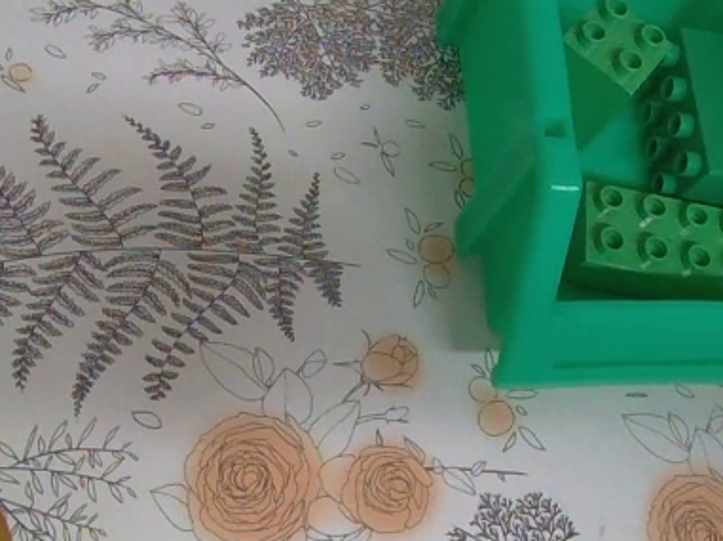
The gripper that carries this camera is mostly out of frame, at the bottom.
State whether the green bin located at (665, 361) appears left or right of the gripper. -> Right
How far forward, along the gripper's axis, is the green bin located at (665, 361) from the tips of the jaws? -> 120 mm
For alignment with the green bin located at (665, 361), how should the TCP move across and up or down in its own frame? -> Right: 88 mm and down: 52 mm
